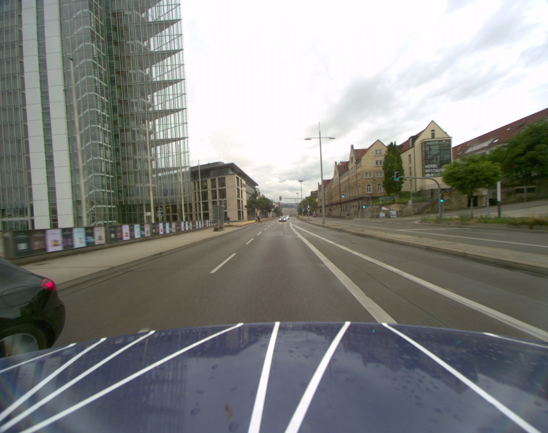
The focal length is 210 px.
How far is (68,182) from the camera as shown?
48564 mm

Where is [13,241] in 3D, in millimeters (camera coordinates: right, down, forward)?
(-8394, 815, 6868)

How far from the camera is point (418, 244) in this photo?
916 cm

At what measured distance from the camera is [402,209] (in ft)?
138

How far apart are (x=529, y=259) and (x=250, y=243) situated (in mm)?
11127

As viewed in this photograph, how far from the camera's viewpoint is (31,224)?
163ft

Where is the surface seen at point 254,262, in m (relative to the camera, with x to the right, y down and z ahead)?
(-0.72, 1.67, 7.61)

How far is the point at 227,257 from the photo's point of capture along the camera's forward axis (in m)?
8.73

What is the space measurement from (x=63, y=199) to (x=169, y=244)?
55.7 meters

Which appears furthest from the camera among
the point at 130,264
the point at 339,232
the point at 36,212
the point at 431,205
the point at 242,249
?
the point at 36,212

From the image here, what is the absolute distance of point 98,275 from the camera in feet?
20.0

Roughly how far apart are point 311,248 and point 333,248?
3.44 ft

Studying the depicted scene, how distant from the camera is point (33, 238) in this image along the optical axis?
7479 mm

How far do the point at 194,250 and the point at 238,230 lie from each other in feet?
45.1

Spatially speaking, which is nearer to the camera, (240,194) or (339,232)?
(339,232)

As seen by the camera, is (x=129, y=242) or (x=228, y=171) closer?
(x=129, y=242)

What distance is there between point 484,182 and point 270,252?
72.3 ft

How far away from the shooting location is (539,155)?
37711mm

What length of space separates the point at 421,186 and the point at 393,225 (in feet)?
101

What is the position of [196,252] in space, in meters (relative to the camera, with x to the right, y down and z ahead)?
(-3.79, 1.77, 10.27)

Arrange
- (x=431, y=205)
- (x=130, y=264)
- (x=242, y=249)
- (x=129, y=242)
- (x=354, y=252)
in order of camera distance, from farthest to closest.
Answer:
1. (x=431, y=205)
2. (x=129, y=242)
3. (x=242, y=249)
4. (x=354, y=252)
5. (x=130, y=264)

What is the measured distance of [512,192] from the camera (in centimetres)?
4013

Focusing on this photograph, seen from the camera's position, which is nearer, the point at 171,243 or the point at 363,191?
the point at 171,243
